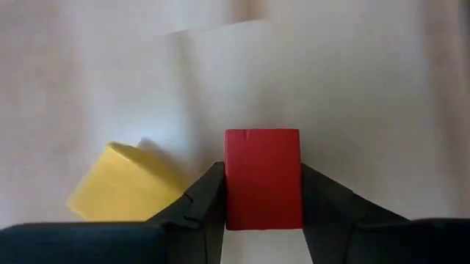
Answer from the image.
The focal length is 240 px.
**Question:** Looking at this image, is the yellow block near <131, 185> placed to the right or the left of the red block near <261, 149>?
**Answer:** left

**Question:** In this gripper camera view, is the red block near <261, 149> narrow enough to fit between fingers that open to 7 cm? True or false?
**Answer:** true

